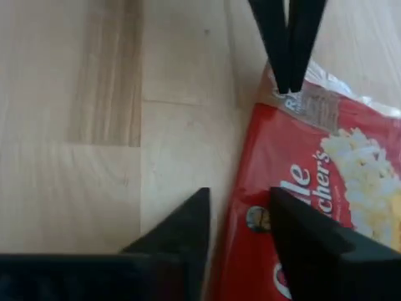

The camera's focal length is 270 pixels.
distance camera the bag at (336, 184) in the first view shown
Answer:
11.5 centimeters or so.
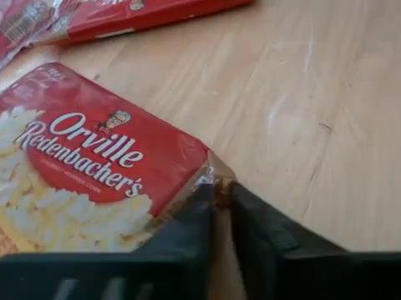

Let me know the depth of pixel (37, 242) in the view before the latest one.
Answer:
About 9.0 centimeters.
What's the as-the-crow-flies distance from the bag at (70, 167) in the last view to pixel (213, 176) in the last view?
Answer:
6.3 centimeters
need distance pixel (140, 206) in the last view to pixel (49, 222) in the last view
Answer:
I get 3.7 centimeters.
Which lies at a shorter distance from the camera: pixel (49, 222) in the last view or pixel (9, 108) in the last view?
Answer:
I'd say pixel (49, 222) in the last view.
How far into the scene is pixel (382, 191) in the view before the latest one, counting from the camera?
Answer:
The depth is 12.2 centimeters.
